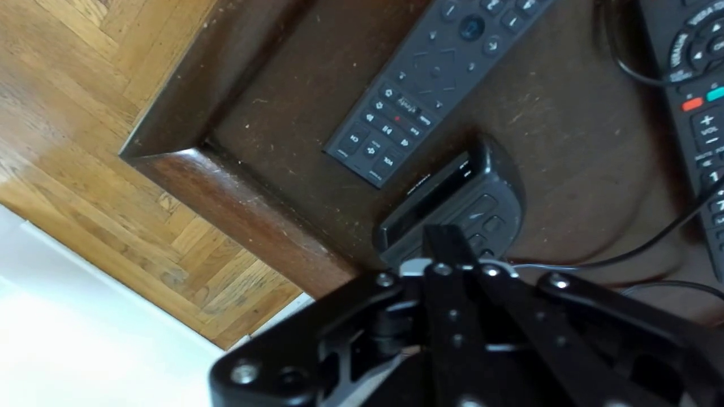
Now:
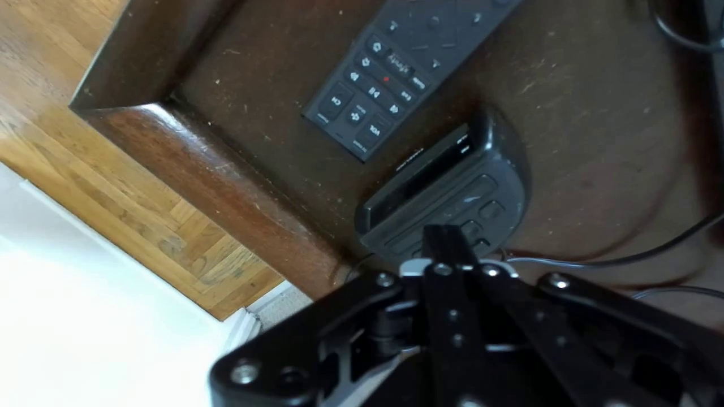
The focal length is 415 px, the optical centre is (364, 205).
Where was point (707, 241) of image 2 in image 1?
[681, 238]
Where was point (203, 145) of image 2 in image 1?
[236, 182]
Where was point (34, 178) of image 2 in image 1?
[35, 218]
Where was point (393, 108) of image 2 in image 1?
[404, 142]
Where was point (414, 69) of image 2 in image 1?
[421, 109]
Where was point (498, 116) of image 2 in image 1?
[493, 143]
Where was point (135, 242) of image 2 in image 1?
[137, 276]
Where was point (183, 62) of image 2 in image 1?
[218, 111]
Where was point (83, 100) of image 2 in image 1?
[133, 150]
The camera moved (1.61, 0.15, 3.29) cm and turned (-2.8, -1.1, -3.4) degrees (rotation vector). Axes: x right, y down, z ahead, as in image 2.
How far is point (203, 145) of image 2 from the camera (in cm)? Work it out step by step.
In image 1: (236, 182)
Lens distortion: small
Corrected for the turn = (236, 182) rotated by (2.8, 1.1, 3.4) degrees = (246, 154)
Shift in x = 246 - 203 = 43 px
Pixels from centre = 246 - 364 = -118 px
Depth = (focal length * move right - pixels from centre * move ahead) / shift = (415 * 1.61 - (-118) * 3.29) / 43 = (668.15 - (-388.22)) / 43 = 1056.37 / 43 = 24.6 cm
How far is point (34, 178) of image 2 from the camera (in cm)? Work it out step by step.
In image 1: (35, 218)
Lens distortion: small
Corrected for the turn = (35, 218) rotated by (2.8, 1.1, 3.4) degrees = (48, 179)
Shift in x = 48 - 34 = 14 px
Pixels from centre = 48 - 364 = -316 px
Depth = (focal length * move right - pixels from centre * move ahead) / shift = (415 * 1.61 - (-316) * 3.29) / 14 = (668.15 - (-1039.64)) / 14 = 1707.79 / 14 = 122.0 cm
